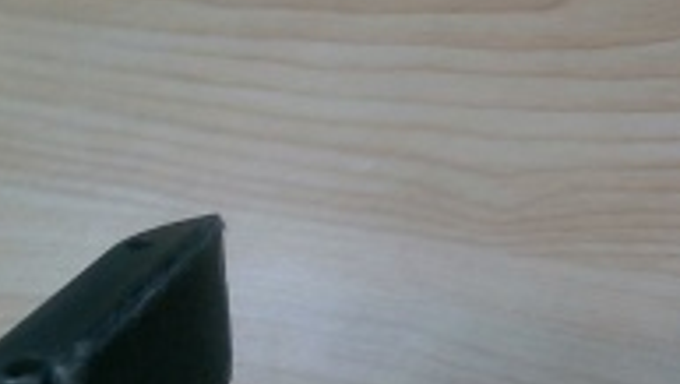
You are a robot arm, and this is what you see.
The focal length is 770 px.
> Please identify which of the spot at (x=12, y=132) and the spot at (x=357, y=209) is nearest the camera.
Between the spot at (x=12, y=132) and the spot at (x=357, y=209), the one closer to the camera is the spot at (x=357, y=209).
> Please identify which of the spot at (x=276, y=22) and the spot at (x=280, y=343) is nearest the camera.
Between the spot at (x=276, y=22) and the spot at (x=280, y=343), the one closer to the camera is the spot at (x=280, y=343).
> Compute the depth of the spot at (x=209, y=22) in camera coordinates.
In camera coordinates, the spot at (x=209, y=22) has a depth of 20.9 cm.
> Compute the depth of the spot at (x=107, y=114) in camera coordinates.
Along the camera's viewing axis, the spot at (x=107, y=114) is 19.4 cm out.
